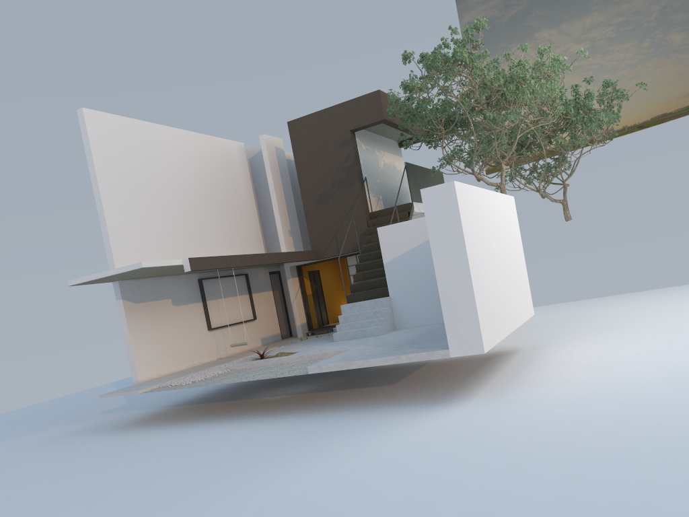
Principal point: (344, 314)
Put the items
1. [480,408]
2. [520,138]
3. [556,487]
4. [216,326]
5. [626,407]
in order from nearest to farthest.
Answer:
[556,487], [626,407], [480,408], [216,326], [520,138]

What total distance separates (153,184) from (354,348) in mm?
6538

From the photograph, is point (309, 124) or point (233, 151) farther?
point (233, 151)

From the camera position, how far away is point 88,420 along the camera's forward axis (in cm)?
1339

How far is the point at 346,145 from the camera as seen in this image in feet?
49.9

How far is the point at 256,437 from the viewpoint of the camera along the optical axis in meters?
8.51

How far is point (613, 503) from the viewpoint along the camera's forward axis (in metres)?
4.26

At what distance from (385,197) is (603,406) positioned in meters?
11.0

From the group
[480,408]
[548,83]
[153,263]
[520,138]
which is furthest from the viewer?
[520,138]

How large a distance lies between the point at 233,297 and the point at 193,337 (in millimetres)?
1971

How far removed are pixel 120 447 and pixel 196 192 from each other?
7509 millimetres

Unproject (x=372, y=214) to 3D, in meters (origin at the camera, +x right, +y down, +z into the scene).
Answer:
(0.72, -2.60, 15.42)

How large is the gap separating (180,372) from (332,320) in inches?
254

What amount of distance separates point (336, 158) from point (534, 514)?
12474mm

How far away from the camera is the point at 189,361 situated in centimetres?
1388

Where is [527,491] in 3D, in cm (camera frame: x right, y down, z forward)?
(147, 141, 477)

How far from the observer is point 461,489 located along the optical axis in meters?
5.06

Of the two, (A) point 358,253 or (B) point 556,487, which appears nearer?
(B) point 556,487

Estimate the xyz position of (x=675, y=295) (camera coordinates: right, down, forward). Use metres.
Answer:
(8.93, -0.53, 16.03)

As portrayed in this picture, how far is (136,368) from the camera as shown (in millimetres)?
12451

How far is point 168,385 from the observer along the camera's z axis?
444 inches

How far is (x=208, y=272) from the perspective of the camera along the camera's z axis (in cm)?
1493

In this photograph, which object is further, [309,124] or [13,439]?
[309,124]
